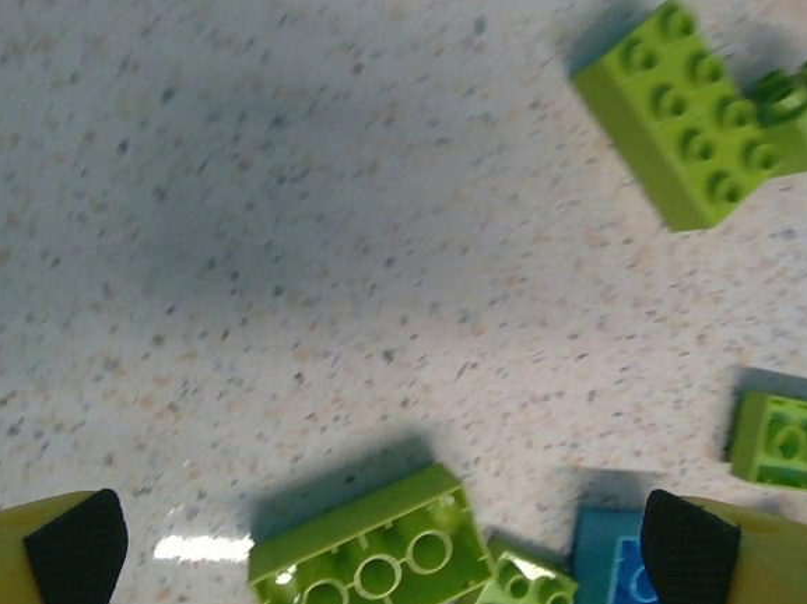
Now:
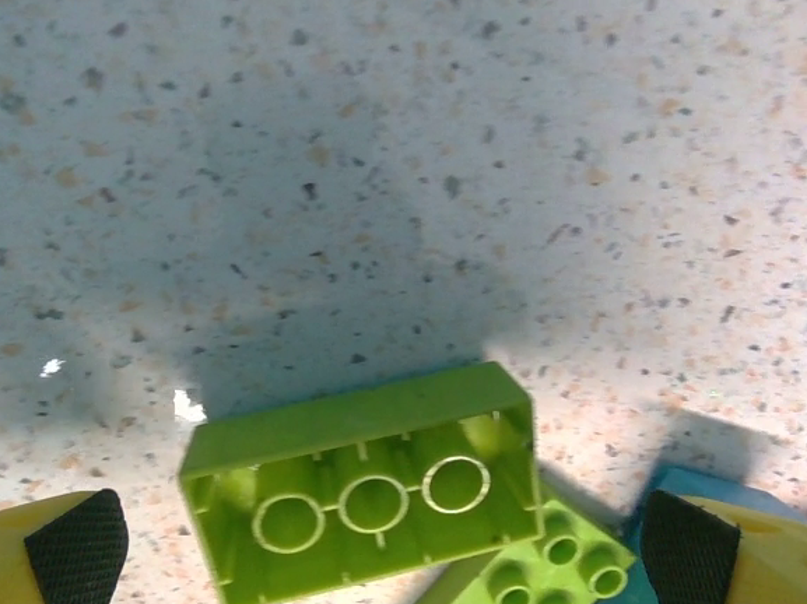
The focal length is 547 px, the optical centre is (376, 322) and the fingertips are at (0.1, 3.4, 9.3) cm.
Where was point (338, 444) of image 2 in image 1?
[347, 539]
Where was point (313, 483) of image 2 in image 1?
[336, 571]
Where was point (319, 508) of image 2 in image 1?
[343, 587]
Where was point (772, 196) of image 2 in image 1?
[595, 316]
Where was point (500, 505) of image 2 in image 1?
[462, 561]
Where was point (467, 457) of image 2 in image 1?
[433, 531]
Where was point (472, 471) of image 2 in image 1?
[438, 541]
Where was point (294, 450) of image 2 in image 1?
[319, 549]
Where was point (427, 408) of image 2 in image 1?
[399, 503]
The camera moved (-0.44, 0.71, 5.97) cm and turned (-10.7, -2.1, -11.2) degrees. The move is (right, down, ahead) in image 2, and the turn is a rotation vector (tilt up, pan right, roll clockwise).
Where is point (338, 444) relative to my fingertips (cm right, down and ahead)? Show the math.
In image 1: (347, 539)
Lens distortion: small
Without the rotation = (347, 539) rotated by (10.7, 2.1, 11.2) degrees = (338, 421)
Shift in y = 421 - 444 = -23 px
Pixels from centre = 421 - 322 = 99 px
Depth = (focal length · move down - pixels from centre · move ahead) / shift = (547 · 0.71 - 99 · 5.97) / (-23) = (388.37 - 591.03) / (-23) = -202.66 / (-23) = 8.8 cm
Right of the camera = (x - centre x) · depth / focal length = (338 - 376) · 8.8 / 547 = -0.6 cm
Down from the camera = (y - centre y) · depth / focal length = (444 - 322) · 8.8 / 547 = 2.0 cm
Offset = (right, down, depth) - fingertips = (-0.6, 2.0, 8.8) - (0.1, 3.4, 9.3) = (-0.7, -1.4, -0.5) cm
Is that point where the fingertips would close? maybe
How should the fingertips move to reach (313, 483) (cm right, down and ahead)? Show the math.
In image 1: (336, 571)
Lens distortion: small
Without the rotation = (336, 571) rotated by (10.7, 2.1, 11.2) degrees = (323, 447)
Shift in y = 447 - 483 = -36 px
Pixels from centre = 447 - 322 = 125 px
Depth = (focal length · move down - pixels from centre · move ahead) / shift = (547 · 0.71 - 125 · 5.97) / (-36) = (388.37 - 746.25) / (-36) = -357.88 / (-36) = 9.9 cm
Right of the camera = (x - centre x) · depth / focal length = (313 - 376) · 9.9 / 547 = -1.1 cm
Down from the camera = (y - centre y) · depth / focal length = (483 - 322) · 9.9 / 547 = 2.9 cm
Offset = (right, down, depth) - fingertips = (-1.1, 2.9, 9.9) - (0.1, 3.4, 9.3) = (-1.2, -0.5, 0.6) cm
Is that point where the fingertips would close? maybe
